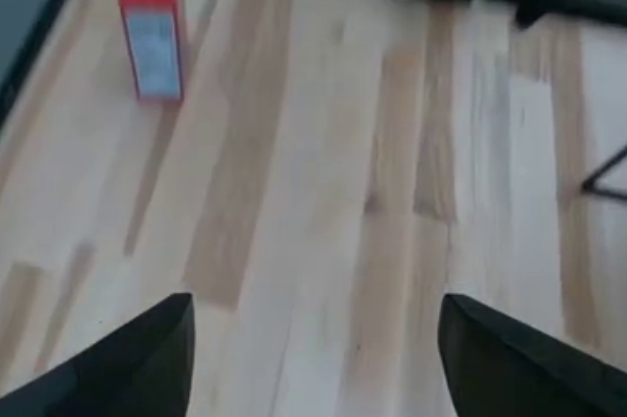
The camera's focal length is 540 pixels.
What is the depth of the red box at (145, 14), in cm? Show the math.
True size ≈ 4.4 cm
Edge pixels: (123, 15), (182, 14)
Size in pixels = √((182 − 123)² + (15 − 14)²) = 59 px
Distance = focal length × true size ÷ size in pixels = 540 × 4.4 ÷ 59 = 40.3 cm
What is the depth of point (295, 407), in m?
0.395
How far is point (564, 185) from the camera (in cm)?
50.3
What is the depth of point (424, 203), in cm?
48.0
